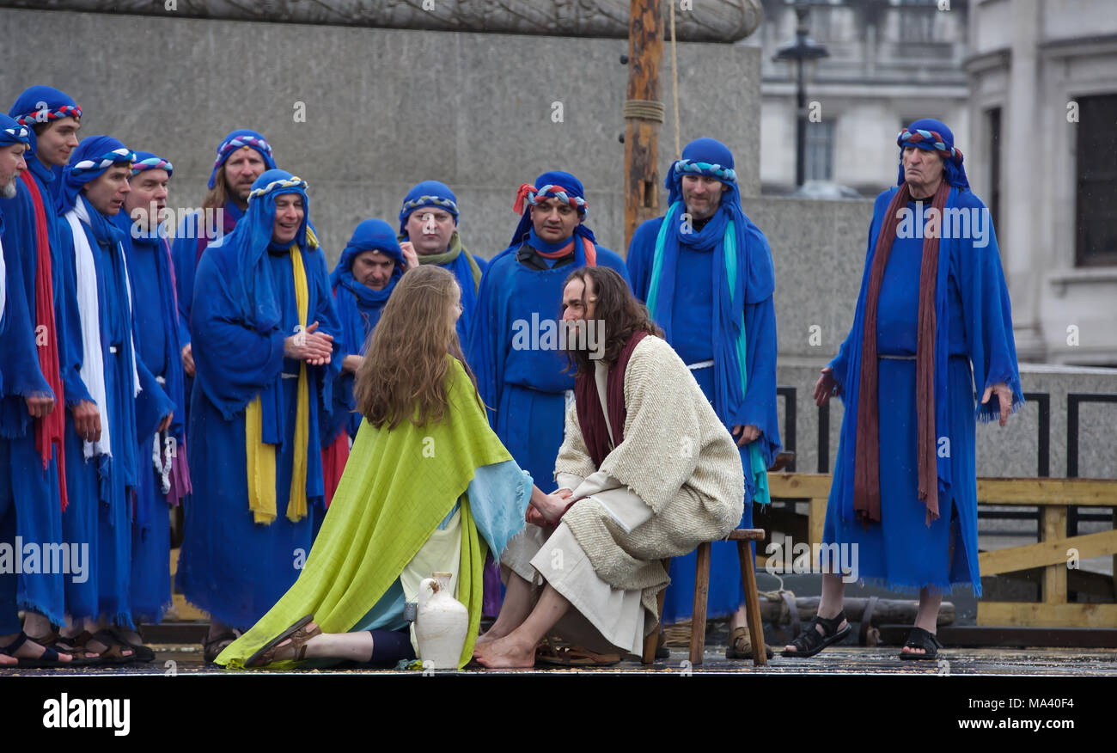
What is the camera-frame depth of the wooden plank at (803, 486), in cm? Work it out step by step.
Edge pixels: (768, 486), (830, 486)
Physical span parallel to the image plane ≈ 33.9 cm
Apparent span = 830 - 768 = 62 px
Focal length ≈ 1740 px
Distance from the camera = focal length * physical span / apparent span = 1740 * 33.9 / 62 = 951.4 cm
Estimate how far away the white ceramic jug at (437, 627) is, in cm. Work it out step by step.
Edge pixels: (448, 573), (433, 670)
Physical span parallel to the image plane ≈ 34.3 cm
Apparent span = sqrt((448 - 433)^2 + (670 - 573)^2) = 98 px
Distance from the camera = focal length * physical span / apparent span = 1740 * 34.3 / 98 = 609.0 cm
